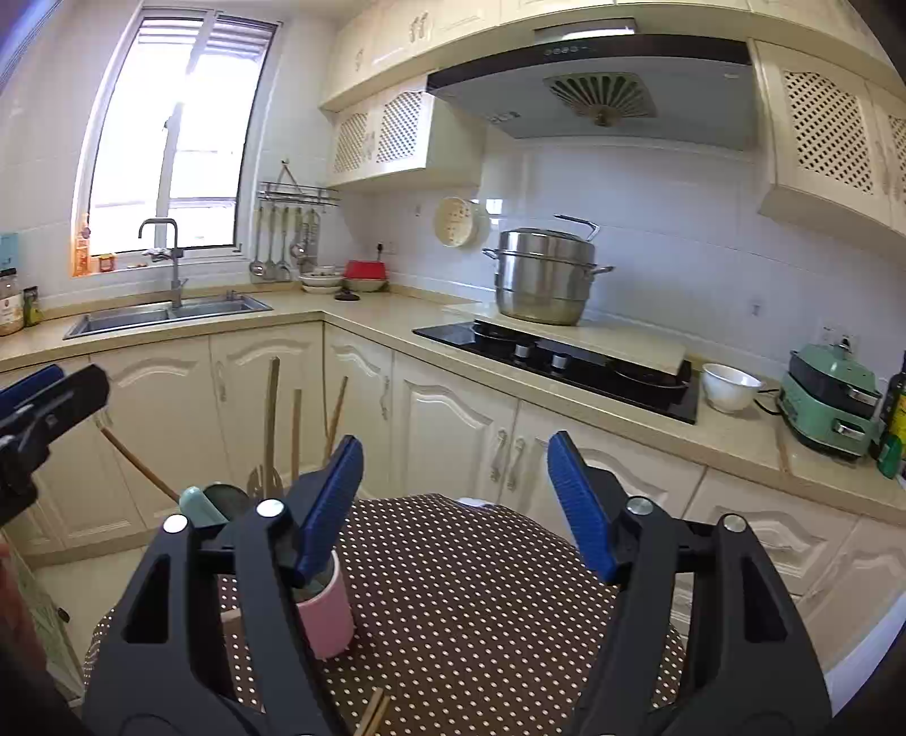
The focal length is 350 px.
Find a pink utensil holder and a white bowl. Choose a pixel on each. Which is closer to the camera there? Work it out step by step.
Pink utensil holder: at (325, 617), depth ≈ 16.2 cm
White bowl: at (360, 285), depth ≈ 140.0 cm
Depths: 16.2 < 140.0
Closer: pink utensil holder
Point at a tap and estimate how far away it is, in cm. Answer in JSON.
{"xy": [177, 251], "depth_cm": 89.0}
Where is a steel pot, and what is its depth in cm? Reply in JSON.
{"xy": [545, 269], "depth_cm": 70.9}
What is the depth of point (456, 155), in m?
1.035
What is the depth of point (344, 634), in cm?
18.6
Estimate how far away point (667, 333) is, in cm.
83.3
